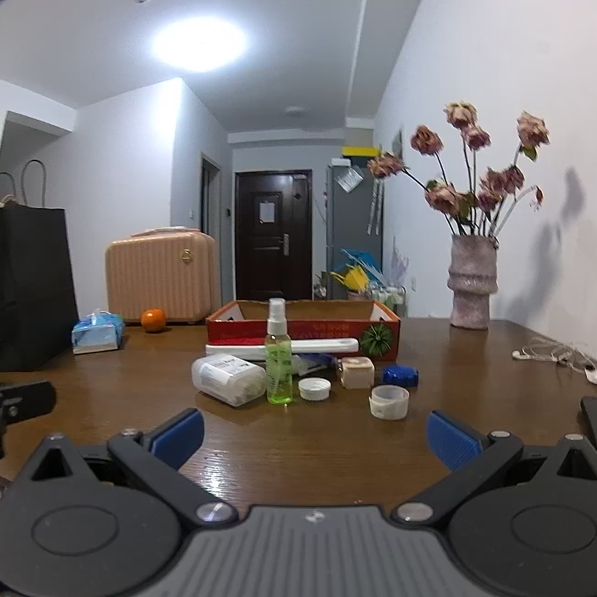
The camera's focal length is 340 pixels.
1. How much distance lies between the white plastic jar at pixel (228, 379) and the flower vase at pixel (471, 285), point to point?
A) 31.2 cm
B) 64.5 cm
B) 64.5 cm
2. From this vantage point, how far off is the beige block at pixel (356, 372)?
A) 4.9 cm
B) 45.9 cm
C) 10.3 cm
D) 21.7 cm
B) 45.9 cm
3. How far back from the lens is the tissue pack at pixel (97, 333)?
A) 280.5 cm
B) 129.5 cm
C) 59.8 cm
C) 59.8 cm
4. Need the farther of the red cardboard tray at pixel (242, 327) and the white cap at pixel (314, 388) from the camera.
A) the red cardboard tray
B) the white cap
A) the red cardboard tray
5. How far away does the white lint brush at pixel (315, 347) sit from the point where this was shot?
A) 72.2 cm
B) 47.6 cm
B) 47.6 cm
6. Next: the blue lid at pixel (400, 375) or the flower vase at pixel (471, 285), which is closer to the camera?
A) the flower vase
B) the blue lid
B) the blue lid
